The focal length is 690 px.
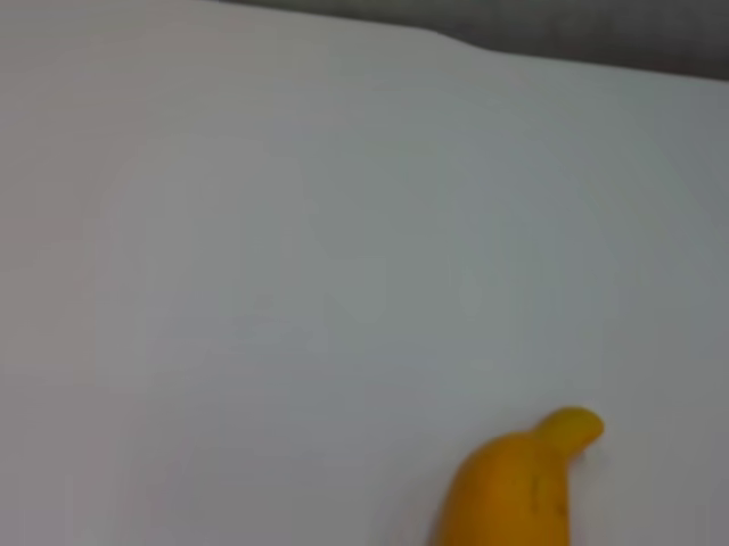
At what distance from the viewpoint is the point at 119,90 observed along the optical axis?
368mm

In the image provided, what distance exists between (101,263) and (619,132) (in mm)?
303

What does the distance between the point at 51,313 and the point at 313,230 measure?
11.2cm

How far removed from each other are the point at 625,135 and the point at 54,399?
1.121 feet

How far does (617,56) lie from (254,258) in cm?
35.5

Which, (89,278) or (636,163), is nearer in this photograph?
(89,278)

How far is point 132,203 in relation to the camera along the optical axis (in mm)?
305

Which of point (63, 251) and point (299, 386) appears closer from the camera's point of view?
point (299, 386)

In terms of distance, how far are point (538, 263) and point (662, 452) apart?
0.328 feet

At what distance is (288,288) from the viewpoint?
280 mm

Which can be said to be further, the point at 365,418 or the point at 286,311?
the point at 286,311

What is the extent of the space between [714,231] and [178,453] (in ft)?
0.931

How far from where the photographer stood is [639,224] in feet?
1.142

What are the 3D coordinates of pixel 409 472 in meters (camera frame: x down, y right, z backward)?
(0.064, 0.017, -0.224)

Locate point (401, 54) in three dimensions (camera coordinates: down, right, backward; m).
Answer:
(-0.143, 0.029, -0.449)

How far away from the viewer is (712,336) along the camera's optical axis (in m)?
0.296

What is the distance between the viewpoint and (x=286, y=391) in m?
0.241

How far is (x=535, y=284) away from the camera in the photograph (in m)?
0.304

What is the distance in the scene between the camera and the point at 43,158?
317 mm

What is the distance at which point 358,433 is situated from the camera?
0.763 ft

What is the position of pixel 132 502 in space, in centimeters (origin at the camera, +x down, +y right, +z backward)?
(6.6, -6.5, -20.4)

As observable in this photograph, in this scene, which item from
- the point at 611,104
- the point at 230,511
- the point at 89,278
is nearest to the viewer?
the point at 230,511

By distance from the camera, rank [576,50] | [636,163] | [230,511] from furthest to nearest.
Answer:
[576,50]
[636,163]
[230,511]
